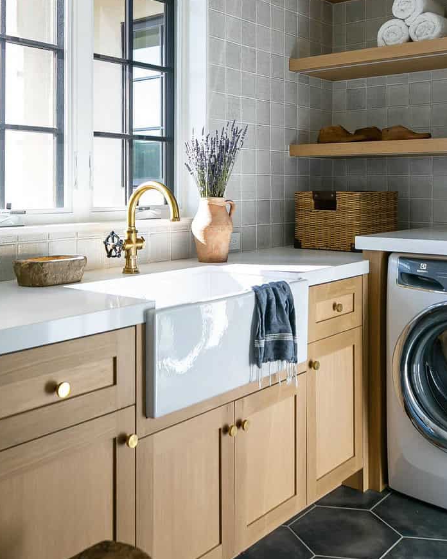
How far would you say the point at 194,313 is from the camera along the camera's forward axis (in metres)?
1.74

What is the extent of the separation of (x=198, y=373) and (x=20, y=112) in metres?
1.14

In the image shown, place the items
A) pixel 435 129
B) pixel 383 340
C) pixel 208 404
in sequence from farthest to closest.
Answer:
pixel 435 129
pixel 383 340
pixel 208 404

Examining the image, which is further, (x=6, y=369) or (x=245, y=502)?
(x=245, y=502)

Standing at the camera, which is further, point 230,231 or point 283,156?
point 283,156

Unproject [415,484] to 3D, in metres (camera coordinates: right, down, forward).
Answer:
(0.74, 0.79, 2.60)

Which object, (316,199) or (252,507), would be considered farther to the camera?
(316,199)

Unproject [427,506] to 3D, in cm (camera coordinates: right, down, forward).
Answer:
(78, 87, 259)

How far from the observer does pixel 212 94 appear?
277 centimetres

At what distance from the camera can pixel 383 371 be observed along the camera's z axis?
2.66 m

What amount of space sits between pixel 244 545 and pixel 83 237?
45.4 inches

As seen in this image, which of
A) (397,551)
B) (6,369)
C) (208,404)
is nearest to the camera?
(6,369)

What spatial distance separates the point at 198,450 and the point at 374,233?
155 centimetres

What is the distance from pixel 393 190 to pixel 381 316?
90cm

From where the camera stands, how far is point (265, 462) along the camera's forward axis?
84.1 inches

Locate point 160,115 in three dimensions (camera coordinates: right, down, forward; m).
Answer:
(-0.27, -0.70, 2.77)

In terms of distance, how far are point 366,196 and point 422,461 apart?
1151mm

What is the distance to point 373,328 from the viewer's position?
267cm

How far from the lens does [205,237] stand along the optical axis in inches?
99.7

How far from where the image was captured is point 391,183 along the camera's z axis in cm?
331

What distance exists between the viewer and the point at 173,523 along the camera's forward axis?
71.1 inches

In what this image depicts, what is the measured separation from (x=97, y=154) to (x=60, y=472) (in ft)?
4.51

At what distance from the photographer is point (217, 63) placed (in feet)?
9.13
